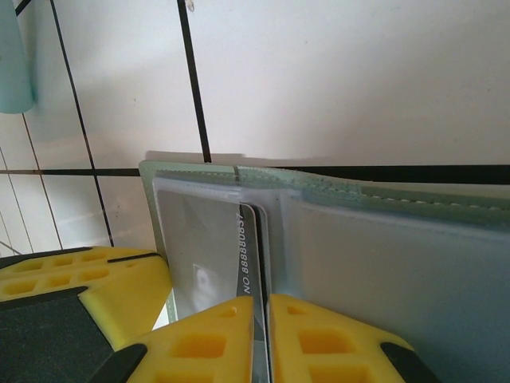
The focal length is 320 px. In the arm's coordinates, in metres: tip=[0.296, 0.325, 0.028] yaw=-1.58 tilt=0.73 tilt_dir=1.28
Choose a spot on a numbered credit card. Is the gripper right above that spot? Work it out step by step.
Numbered credit card: pixel (241, 255)
Where the gripper would land: (272, 303)
Gap right in the image ≈ -0.012 m
Gap up in the image ≈ 0.012 m
Image right, in the arm's axes = (cos(yaw), sin(yaw)) = (cos(-1.58), sin(-1.58)) = (-0.009, -1.000)
Image up, in the arm's axes = (-sin(yaw), cos(yaw)) = (1.000, -0.009)
Move = gap right × image right + gap up × image up = -0.012 × (-0.009, -1.000) + 0.012 × (1.000, -0.009) = (0.012, 0.012) m
Target = tip + move = (0.296, 0.325) + (0.012, 0.012) = (0.308, 0.337) m
Distance to move = √(0.012² + 0.012²) = 0.017 m
Lined up (within 0.02 m)? 0.017 < 0.02, so yes
